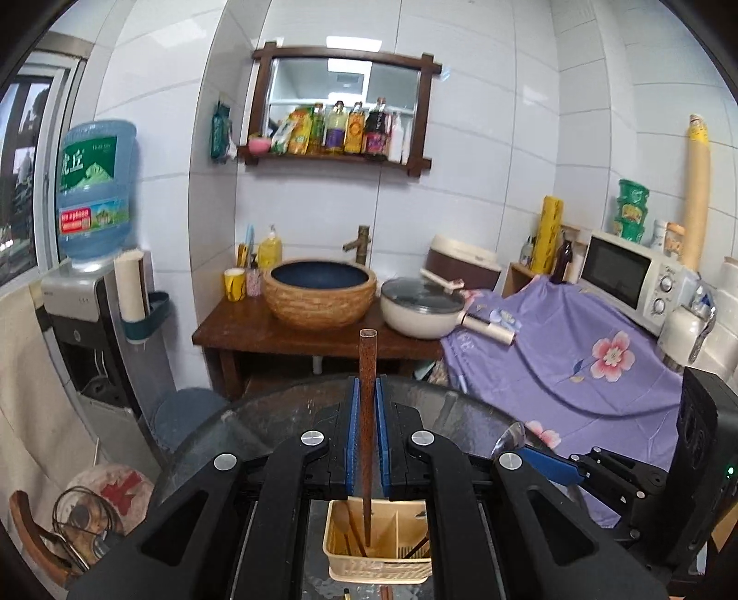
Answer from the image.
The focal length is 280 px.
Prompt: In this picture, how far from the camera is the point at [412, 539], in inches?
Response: about 10.7 inches

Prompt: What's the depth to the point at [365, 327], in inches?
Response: about 36.8 inches

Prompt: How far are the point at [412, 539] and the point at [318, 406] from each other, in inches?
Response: about 14.2 inches

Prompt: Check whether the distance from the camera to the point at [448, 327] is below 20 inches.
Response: no

